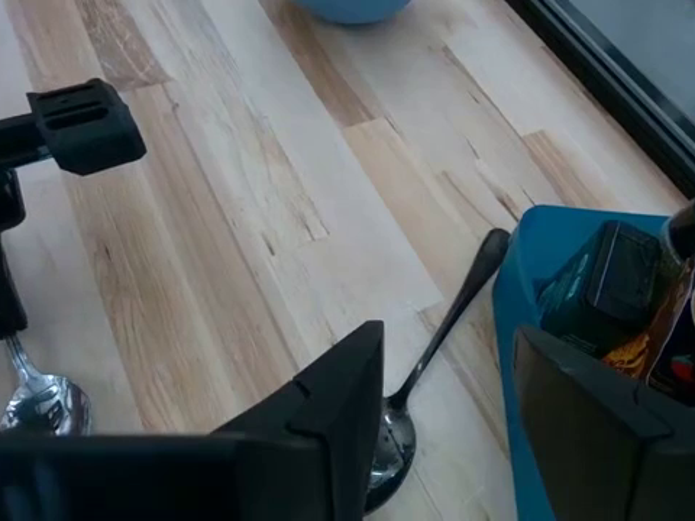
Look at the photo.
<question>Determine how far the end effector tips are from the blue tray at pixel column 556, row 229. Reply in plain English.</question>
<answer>Straight-line range from the fingertips to the blue tray at pixel column 556, row 229: 17.7 centimetres.</answer>
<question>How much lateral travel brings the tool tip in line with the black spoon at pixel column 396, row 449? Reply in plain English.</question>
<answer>The lateral offset of the black spoon at pixel column 396, row 449 from the gripper fingertips is 1.6 centimetres to the left.</answer>
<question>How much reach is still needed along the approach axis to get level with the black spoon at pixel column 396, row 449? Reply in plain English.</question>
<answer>Measured along the approach axis, the fingertips are short of the black spoon at pixel column 396, row 449 by 8.7 centimetres.</answer>
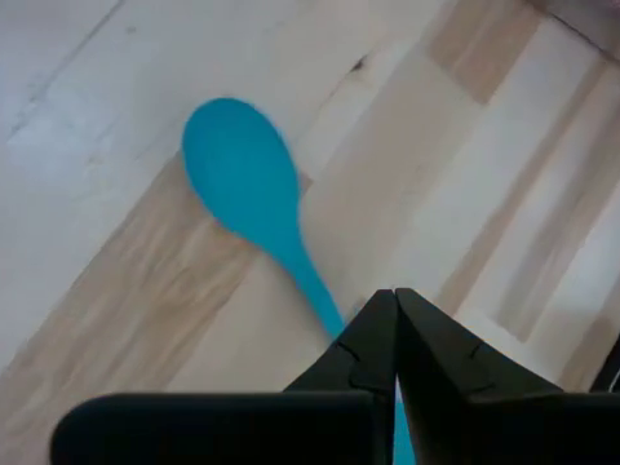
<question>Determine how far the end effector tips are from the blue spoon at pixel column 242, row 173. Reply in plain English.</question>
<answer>Straight-line range from the fingertips to the blue spoon at pixel column 242, row 173: 8.0 centimetres.</answer>
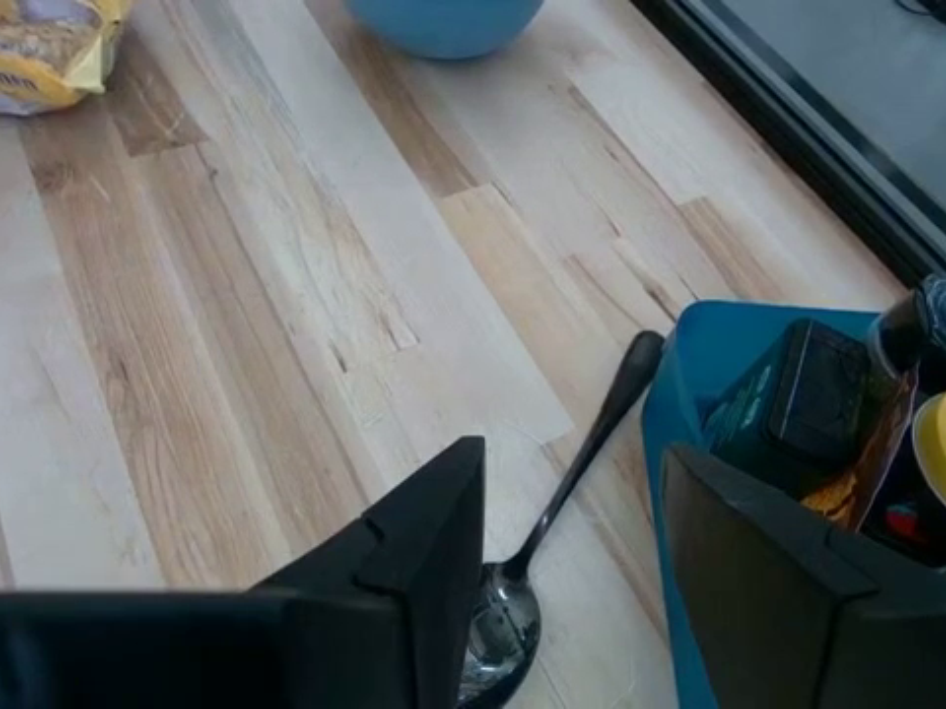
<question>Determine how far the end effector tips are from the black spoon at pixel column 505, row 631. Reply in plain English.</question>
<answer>Straight-line range from the fingertips to the black spoon at pixel column 505, row 631: 14.3 centimetres.</answer>
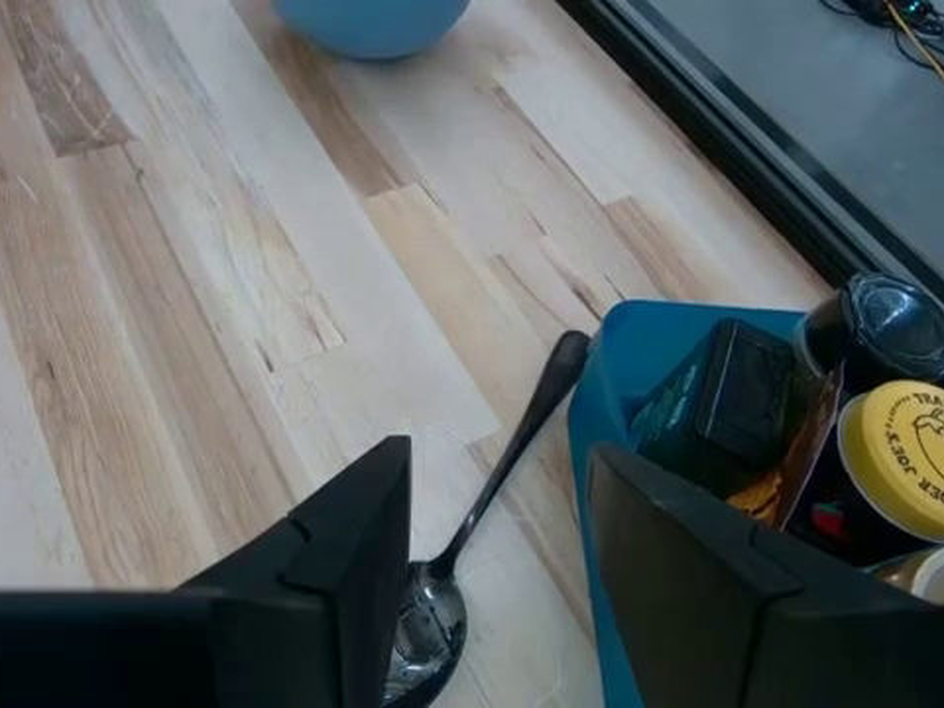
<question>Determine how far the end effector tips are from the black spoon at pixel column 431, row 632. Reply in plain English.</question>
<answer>Straight-line range from the fingertips to the black spoon at pixel column 431, row 632: 14.3 centimetres.</answer>
